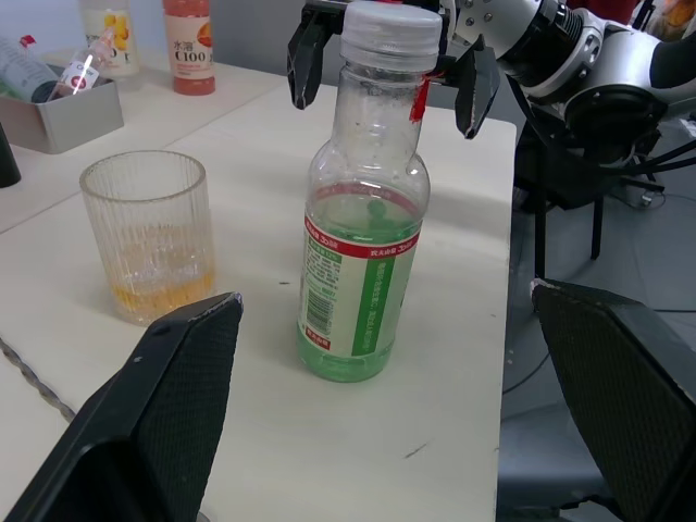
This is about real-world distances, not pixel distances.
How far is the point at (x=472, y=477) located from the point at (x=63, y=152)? 49.8 centimeters
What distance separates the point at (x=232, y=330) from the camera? 9.5 centimeters
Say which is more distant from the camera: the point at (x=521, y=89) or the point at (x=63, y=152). the point at (x=63, y=152)
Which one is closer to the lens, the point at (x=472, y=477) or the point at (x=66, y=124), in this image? the point at (x=472, y=477)
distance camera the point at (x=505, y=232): 41.7 centimeters
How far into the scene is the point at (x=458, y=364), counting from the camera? 27.8 centimeters
